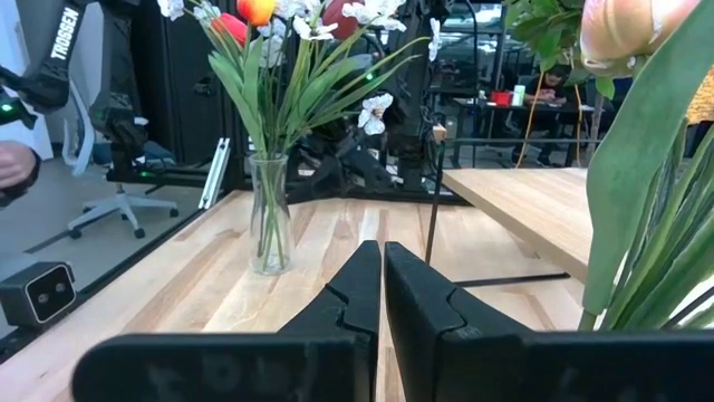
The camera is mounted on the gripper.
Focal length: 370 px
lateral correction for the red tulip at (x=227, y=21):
Left
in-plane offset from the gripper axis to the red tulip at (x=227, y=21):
0.14 metres to the left; 0.09 metres up
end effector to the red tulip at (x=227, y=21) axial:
0.30 metres
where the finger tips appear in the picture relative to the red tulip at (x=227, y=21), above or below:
Below
